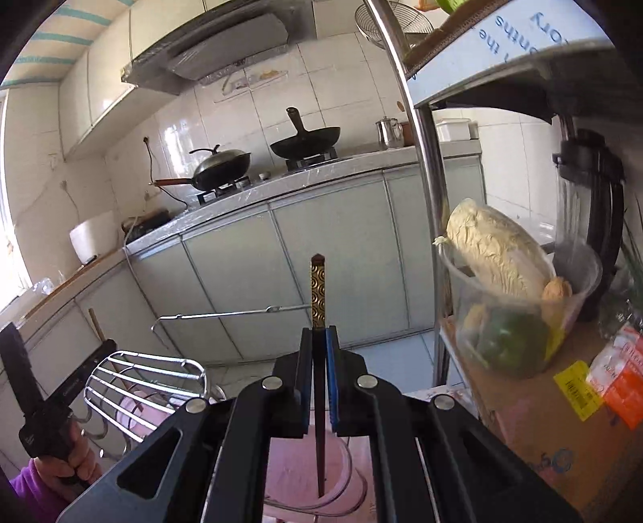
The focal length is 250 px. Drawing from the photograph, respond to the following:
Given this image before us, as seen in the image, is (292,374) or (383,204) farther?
(383,204)

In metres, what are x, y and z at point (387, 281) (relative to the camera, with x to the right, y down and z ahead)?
(0.252, 0.032, 0.902)

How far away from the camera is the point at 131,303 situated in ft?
2.941

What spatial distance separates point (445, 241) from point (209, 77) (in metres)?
1.495

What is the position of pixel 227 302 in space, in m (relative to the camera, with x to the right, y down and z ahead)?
(-0.383, 0.122, 0.975)

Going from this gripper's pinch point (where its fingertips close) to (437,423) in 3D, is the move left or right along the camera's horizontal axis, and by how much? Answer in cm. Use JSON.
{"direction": "right", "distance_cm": 3.4}

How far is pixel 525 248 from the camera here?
0.241m

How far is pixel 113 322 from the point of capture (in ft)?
2.501

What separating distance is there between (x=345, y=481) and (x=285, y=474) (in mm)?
40

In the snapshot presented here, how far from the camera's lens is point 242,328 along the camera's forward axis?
3.386ft

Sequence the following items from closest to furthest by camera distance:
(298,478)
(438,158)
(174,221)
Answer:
(298,478) → (438,158) → (174,221)

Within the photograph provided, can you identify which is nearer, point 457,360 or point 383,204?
point 457,360

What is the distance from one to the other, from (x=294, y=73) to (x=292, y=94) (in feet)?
0.437

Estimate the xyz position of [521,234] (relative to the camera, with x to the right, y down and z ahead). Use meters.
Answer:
(0.270, -0.052, 0.249)

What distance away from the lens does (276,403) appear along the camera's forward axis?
75mm

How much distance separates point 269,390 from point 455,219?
0.320 meters

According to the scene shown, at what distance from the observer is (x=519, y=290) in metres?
0.247

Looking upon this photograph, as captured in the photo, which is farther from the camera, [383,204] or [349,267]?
[349,267]

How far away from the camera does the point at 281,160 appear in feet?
4.050

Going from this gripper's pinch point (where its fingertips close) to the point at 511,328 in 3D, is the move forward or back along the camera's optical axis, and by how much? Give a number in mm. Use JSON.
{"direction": "forward", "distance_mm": 103}

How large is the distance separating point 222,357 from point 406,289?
92.9 centimetres

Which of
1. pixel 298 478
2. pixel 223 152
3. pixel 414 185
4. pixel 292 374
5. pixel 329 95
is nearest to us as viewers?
pixel 292 374

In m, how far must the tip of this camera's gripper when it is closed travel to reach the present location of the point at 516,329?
0.261

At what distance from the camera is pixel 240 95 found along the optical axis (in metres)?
1.065

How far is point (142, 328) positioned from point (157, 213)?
2.053 feet

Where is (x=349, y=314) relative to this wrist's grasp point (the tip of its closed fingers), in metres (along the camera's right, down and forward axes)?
(0.117, 0.125, 0.843)

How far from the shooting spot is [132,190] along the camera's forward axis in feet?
4.246
